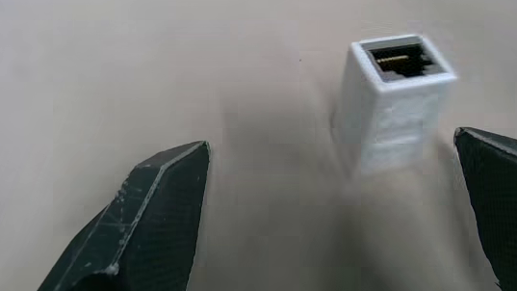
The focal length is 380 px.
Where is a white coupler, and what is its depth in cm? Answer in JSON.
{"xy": [396, 102], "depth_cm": 9.1}
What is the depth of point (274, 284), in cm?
8.6
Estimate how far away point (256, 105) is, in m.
0.122
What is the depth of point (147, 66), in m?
0.133
